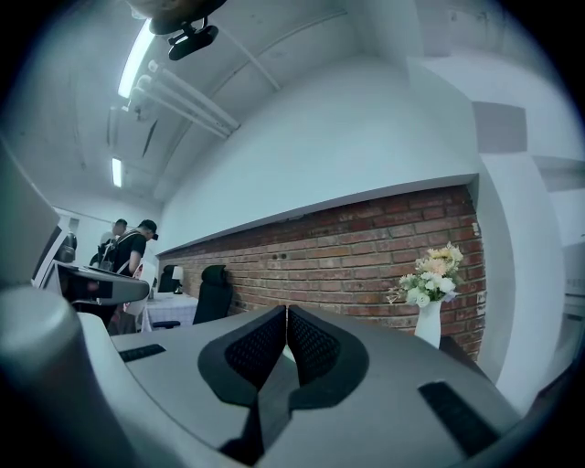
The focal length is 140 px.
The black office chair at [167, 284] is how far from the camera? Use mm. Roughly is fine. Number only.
1657
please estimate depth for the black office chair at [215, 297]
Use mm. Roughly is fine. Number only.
963
